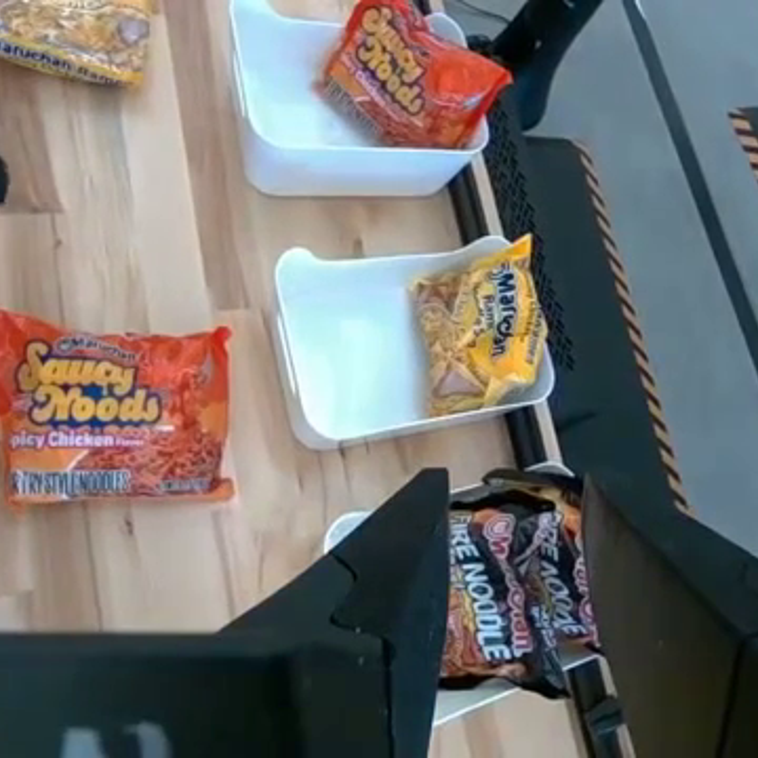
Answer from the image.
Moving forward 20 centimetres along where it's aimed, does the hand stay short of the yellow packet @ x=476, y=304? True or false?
true
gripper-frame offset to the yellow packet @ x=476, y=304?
right: 0.3 centimetres, down: 7.1 centimetres and forward: 40.9 centimetres
